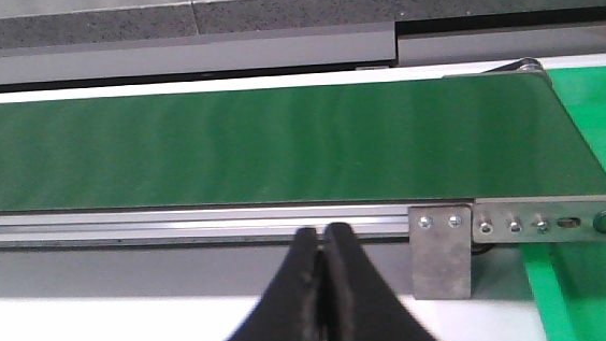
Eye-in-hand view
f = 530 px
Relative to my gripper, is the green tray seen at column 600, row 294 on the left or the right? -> Easy: right.
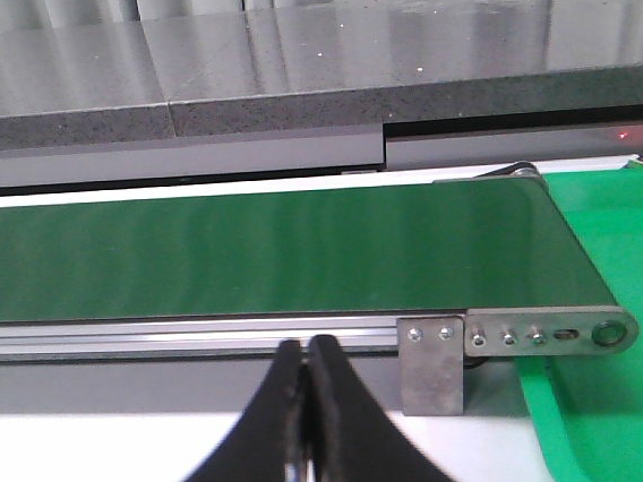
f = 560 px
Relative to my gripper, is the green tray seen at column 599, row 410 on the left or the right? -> Easy: right.
